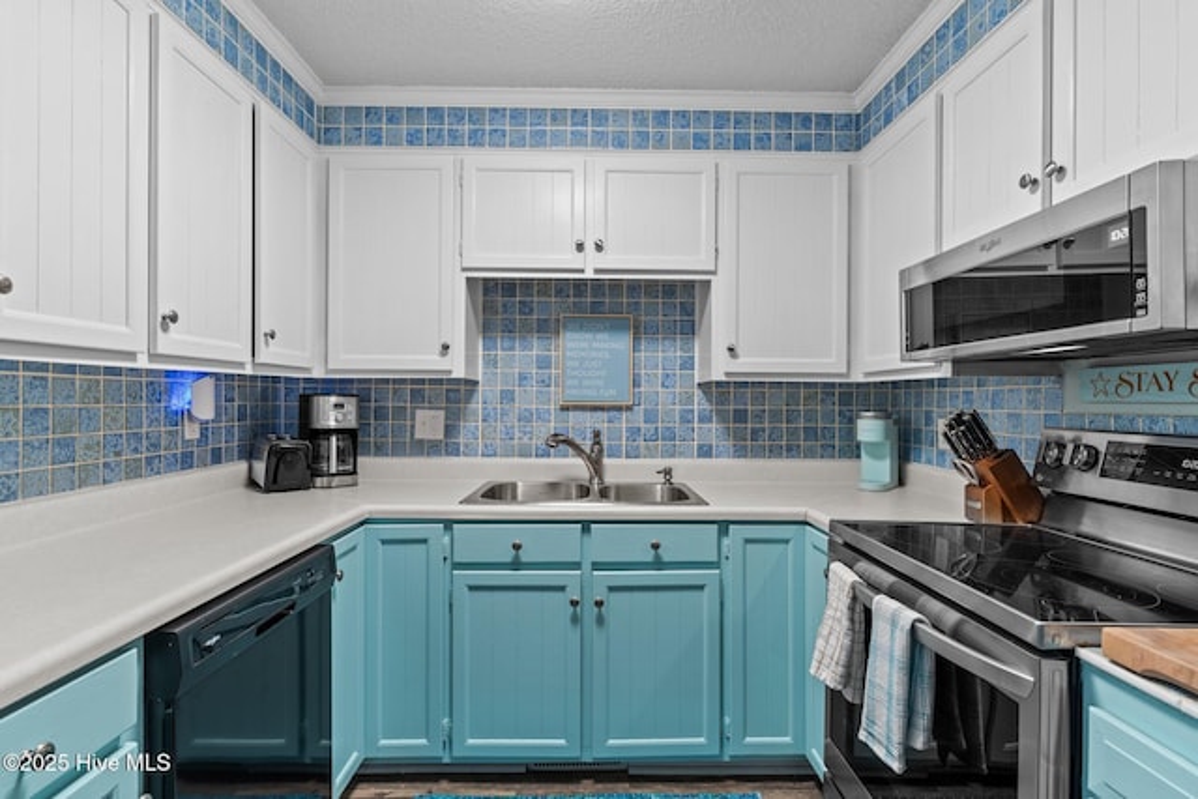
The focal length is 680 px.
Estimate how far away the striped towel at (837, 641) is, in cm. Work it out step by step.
Endpoints: (850, 569), (833, 691)
True span: about 29.1 cm
Span in the image = sqrt((850 - 833)^2 + (691 - 569)^2) = 123 px
Distance = focal length * true span / span in the image = 680 * 29.1 / 123 = 160.9 cm
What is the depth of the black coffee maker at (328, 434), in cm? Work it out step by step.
Endpoints: (328, 393), (328, 487)
True span: about 34.0 cm
Span in the image = 487 - 393 = 94 px
Distance = focal length * true span / span in the image = 680 * 34.0 / 94 = 246.0 cm
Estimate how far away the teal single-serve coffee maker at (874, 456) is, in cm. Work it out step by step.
Endpoints: (876, 411), (878, 491)
True span: about 29.5 cm
Span in the image = sqrt((878 - 876)^2 + (491 - 411)^2) = 80 px
Distance = focal length * true span / span in the image = 680 * 29.5 / 80 = 250.8 cm
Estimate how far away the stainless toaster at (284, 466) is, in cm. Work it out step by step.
Endpoints: (248, 462), (311, 462)
True span: about 21.6 cm
Span in the image = 311 - 248 = 63 px
Distance = focal length * true span / span in the image = 680 * 21.6 / 63 = 233.1 cm
